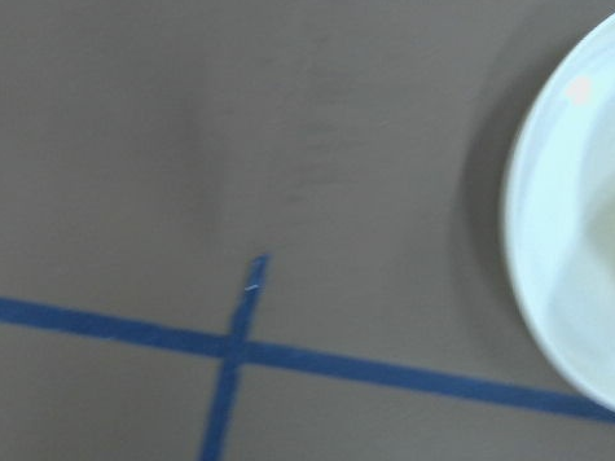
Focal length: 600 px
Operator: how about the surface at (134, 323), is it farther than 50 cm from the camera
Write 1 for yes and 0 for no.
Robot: 0
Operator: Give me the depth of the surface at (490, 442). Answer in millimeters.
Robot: It's about 278 mm away.
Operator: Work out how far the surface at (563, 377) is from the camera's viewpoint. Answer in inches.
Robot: I'd estimate 11.2 in.
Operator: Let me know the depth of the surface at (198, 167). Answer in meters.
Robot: I'd estimate 0.240 m.
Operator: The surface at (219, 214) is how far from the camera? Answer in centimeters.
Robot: Around 24.3 cm.
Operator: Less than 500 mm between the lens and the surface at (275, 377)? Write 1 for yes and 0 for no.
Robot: 1
